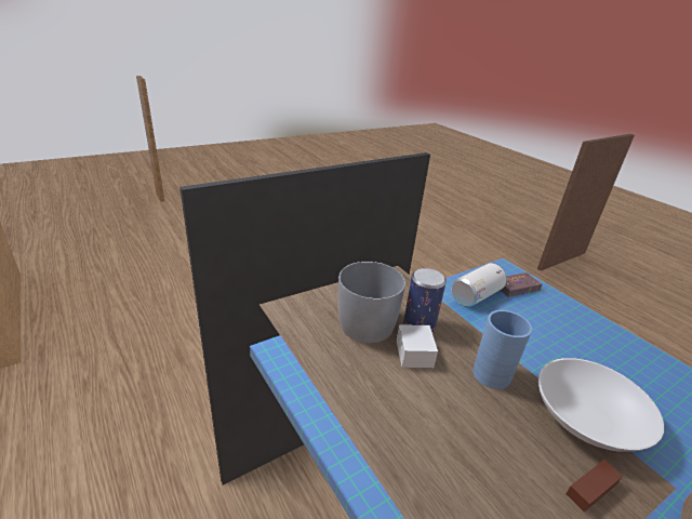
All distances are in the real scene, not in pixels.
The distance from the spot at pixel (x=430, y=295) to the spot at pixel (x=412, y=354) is 4 in.
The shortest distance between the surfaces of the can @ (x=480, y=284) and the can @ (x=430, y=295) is 4 in.
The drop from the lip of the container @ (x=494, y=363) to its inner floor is 4 in.
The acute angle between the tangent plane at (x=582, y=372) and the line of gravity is 38°.
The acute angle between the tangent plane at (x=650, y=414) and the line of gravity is 30°.
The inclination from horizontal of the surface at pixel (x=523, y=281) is 1°.
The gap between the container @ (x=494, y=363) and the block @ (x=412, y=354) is 3 in.
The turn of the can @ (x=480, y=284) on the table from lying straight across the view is 40°.
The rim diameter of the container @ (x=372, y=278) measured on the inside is 5 in.
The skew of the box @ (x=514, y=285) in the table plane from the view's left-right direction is 21°.
